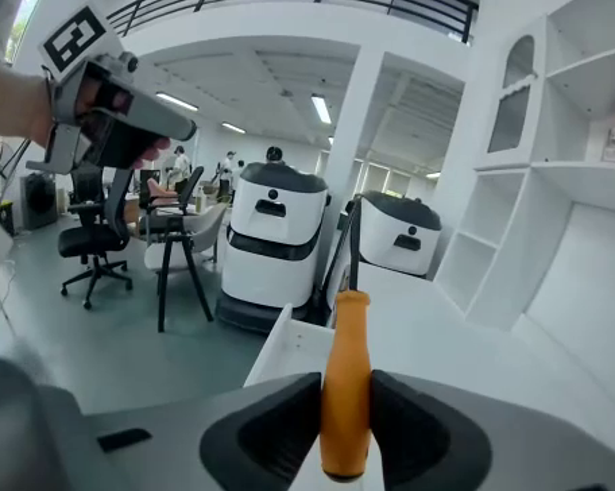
Do you have the orange handle in sight? Yes or no? Yes.
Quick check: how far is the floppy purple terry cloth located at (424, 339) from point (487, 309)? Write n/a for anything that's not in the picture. n/a
